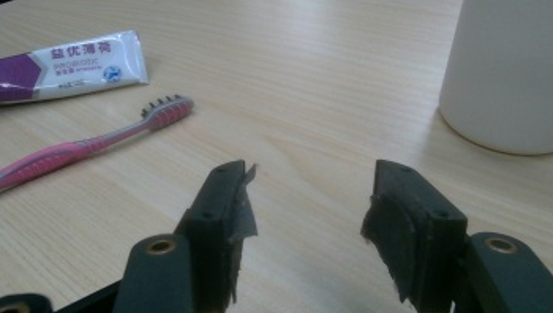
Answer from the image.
- the toothbrush at x=70, y=154-the point at x=338, y=76 closer to camera: The toothbrush at x=70, y=154.
- larger camera distance the point at x=534, y=144 or the point at x=29, y=79: The point at x=29, y=79.
- camera depth of the point at x=79, y=269: 142 mm.
- distance from camera to the point at x=370, y=247: 138 mm.
- the point at x=482, y=242 depth from viewpoint: 67 mm.
- depth at the point at x=302, y=187: 165 mm.
- Euclidean distance the toothbrush at x=70, y=154 to the point at x=370, y=247: 163 mm.
- 3D distance between the point at x=79, y=269 and the point at x=302, y=187: 102 mm.
